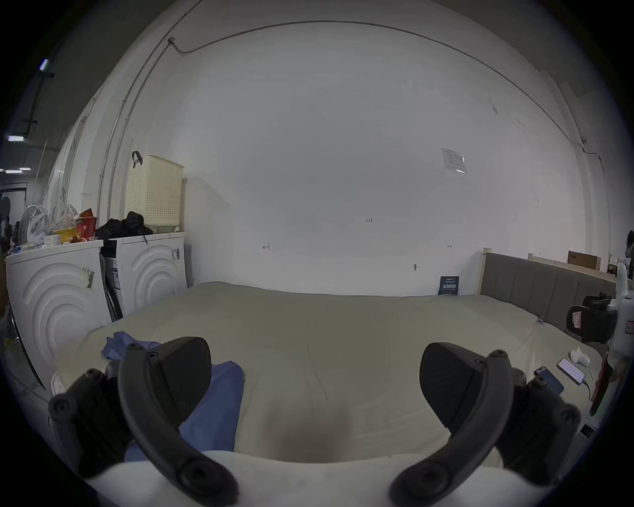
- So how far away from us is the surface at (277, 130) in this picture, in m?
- ~1.081 meters
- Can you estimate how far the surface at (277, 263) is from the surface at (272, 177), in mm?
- ~554 millimeters
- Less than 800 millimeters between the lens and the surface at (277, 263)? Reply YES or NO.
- NO
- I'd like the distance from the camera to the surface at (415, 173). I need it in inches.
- ~41.8 inches
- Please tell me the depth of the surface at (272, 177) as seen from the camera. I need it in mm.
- ~1121 millimeters
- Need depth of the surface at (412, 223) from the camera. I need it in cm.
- ~110.0 centimeters
